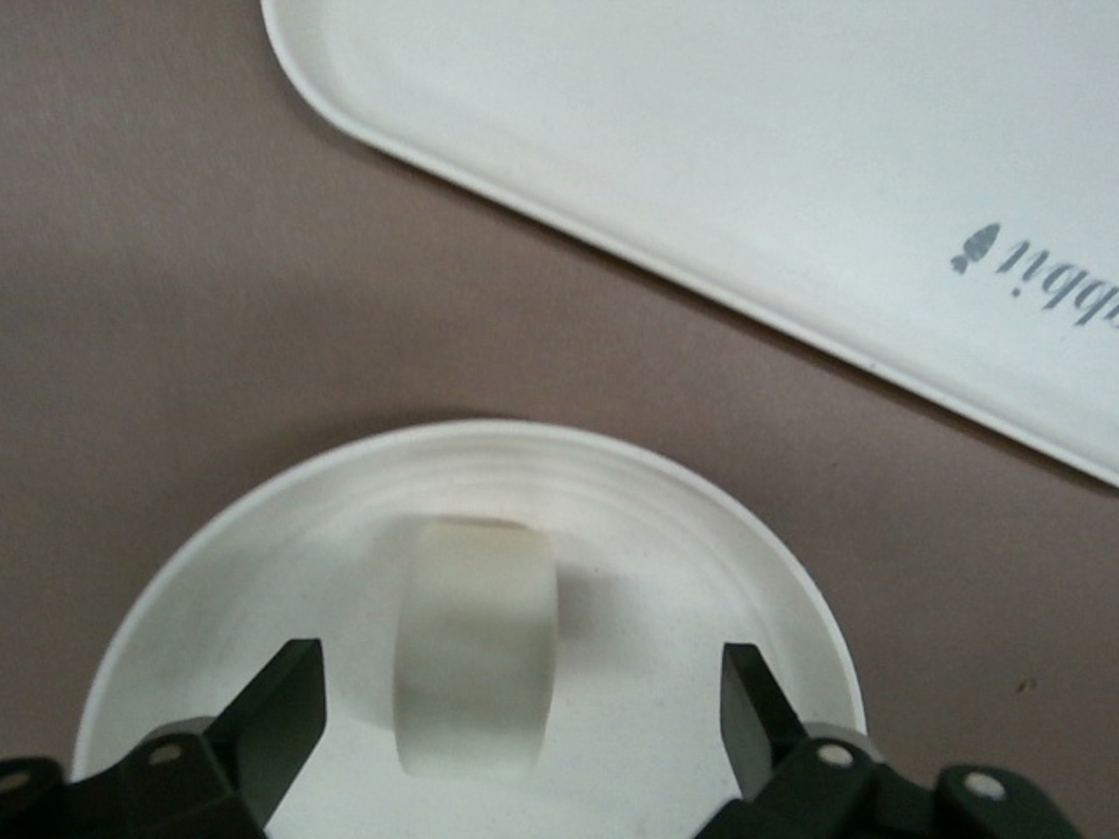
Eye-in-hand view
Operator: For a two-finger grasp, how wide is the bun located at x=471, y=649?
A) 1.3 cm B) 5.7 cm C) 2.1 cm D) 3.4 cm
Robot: D) 3.4 cm
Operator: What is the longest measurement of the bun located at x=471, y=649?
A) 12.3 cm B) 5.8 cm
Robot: B) 5.8 cm
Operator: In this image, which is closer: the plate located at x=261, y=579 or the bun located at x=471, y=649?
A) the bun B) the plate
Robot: A) the bun
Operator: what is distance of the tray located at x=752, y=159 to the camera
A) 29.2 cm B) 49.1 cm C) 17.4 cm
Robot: C) 17.4 cm
